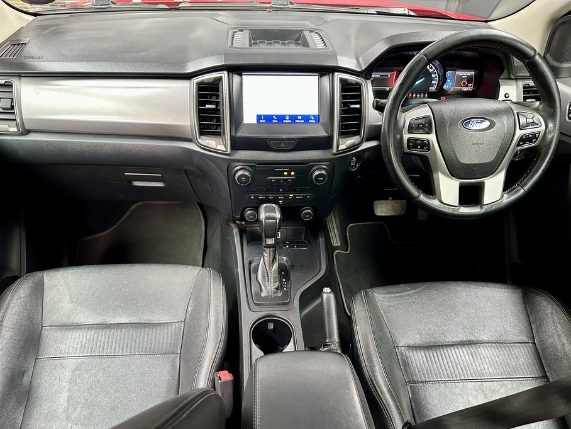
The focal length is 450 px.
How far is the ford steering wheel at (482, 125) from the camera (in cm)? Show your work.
Endpoints: (472, 28), (472, 218)
Real span ≈ 40.5 cm
Span in pixels = 218 - 28 = 190 px
Distance = focal length · real span / span in pixels = 450 · 40.5 / 190 = 95.9 cm
